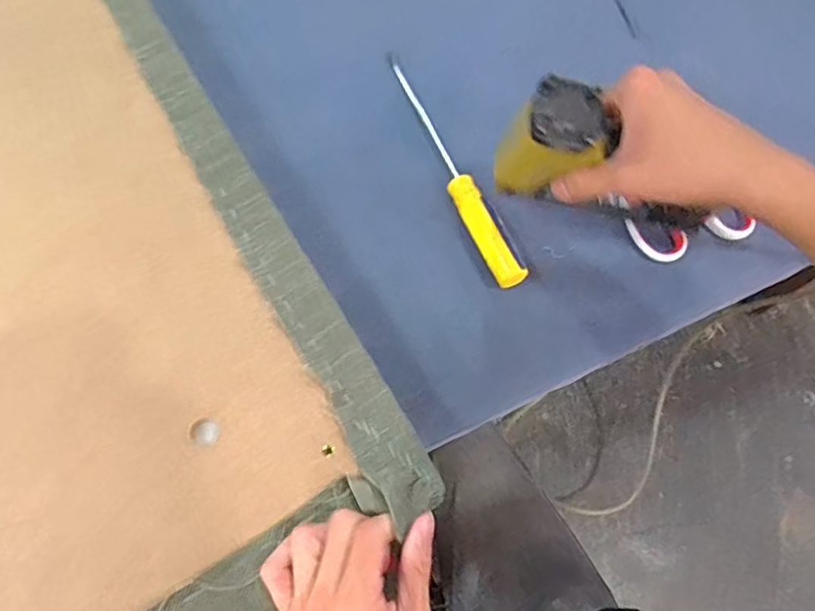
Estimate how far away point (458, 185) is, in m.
0.544
